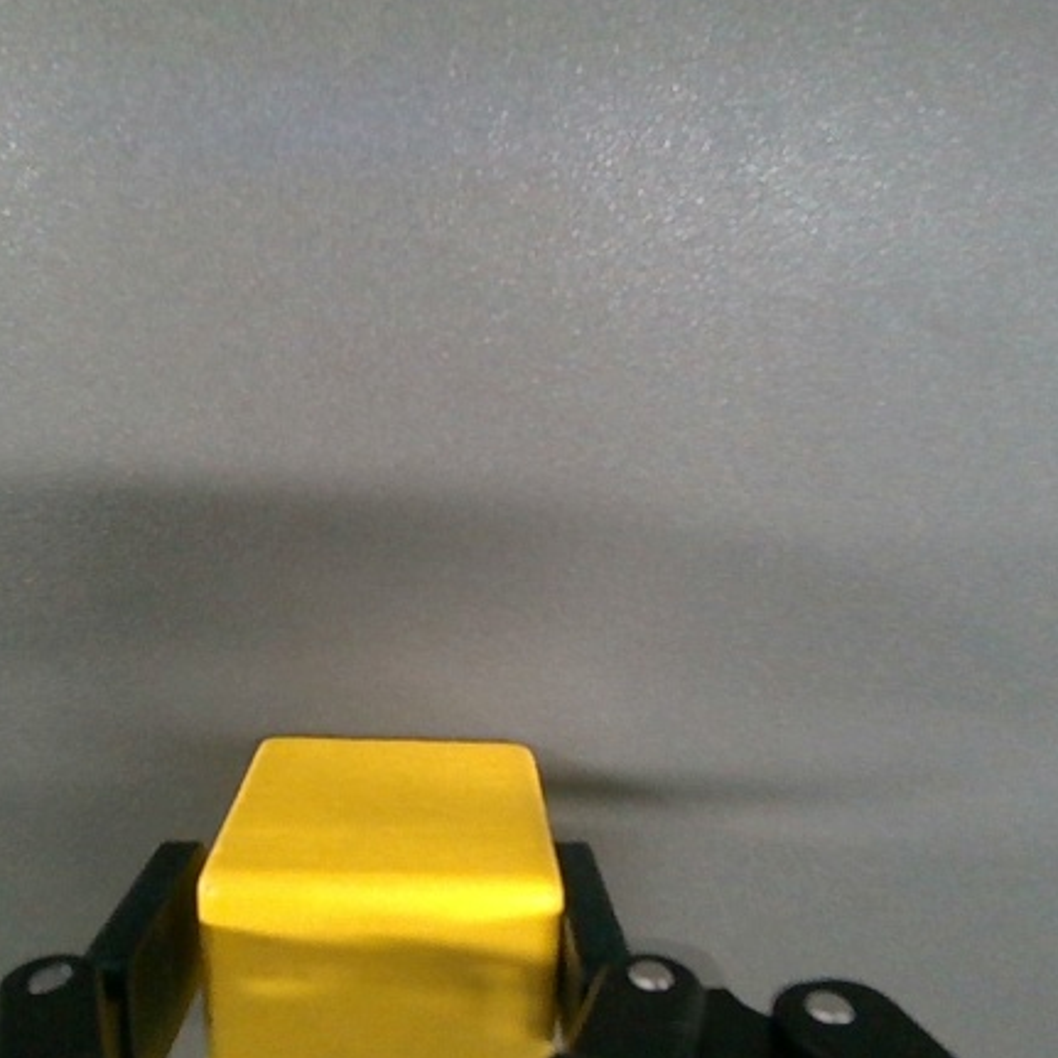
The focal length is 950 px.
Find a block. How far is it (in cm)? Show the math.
Position in the image: (379, 919)
Edges: (202, 943), (563, 943)
Span in the image = 563 − 202 = 361 px
Physical span ≈ 4.9 cm
Distance = focal length × physical span ÷ span in the image = 950 × 4.9 ÷ 361 = 12.9 cm
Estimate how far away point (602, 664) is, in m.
0.172
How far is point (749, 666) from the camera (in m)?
0.172
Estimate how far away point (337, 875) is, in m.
0.129
